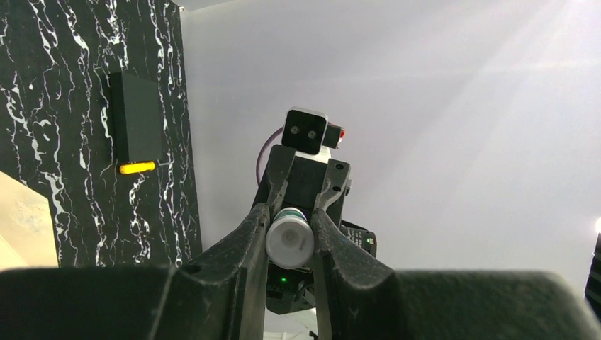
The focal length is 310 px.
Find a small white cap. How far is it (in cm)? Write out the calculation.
Position in the image: (290, 241)
Edges: (290, 217), (290, 268)
Span in the image = 268 - 217 = 51 px
True span ≈ 2.0 cm
Depth = focal length · true span / span in the image = 310 · 2.0 / 51 = 12.2 cm
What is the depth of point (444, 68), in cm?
69.8
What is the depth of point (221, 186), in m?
0.862
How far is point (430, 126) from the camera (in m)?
0.717
